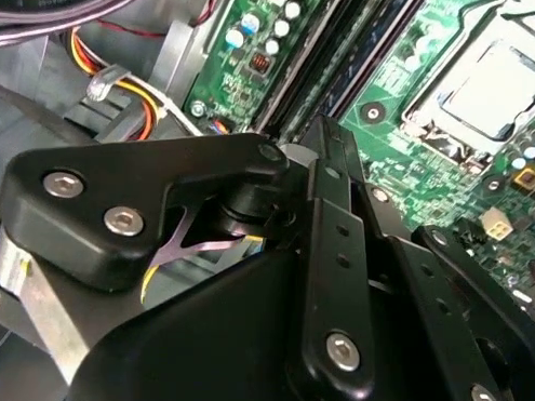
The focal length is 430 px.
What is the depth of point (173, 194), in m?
0.091
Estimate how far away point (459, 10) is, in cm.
17.7
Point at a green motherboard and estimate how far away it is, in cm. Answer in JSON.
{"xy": [497, 119], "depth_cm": 19.5}
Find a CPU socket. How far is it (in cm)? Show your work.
Location: (499, 70)
Endpoints: (427, 144), (532, 29)
Apparent size = sqrt((532 - 427)**2 + (144 - 29)**2) = 156 px
True size ~ 6.6 cm
Distance from the camera = focal length * true size / apparent size = 430 * 6.6 / 156 = 18.2 cm
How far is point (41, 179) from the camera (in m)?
0.074
